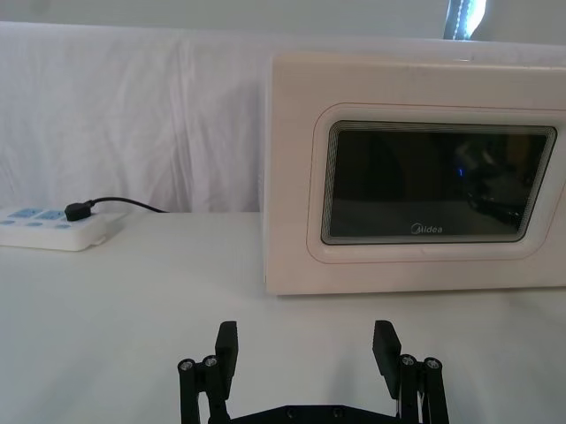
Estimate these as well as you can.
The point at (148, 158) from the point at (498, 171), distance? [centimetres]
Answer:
They're about 56.2 centimetres apart.
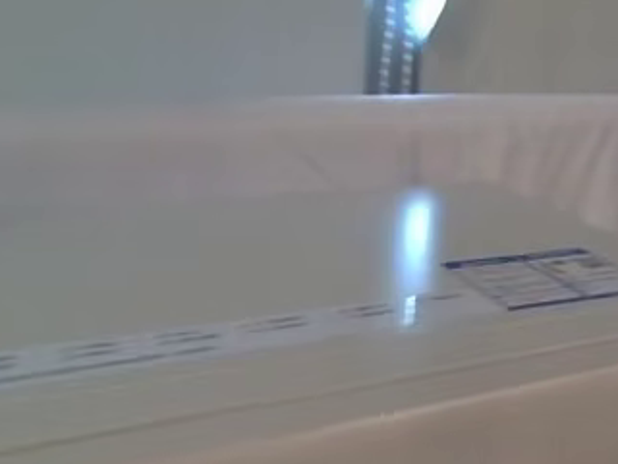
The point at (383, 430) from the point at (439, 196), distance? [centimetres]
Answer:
They're about 31.4 centimetres apart.
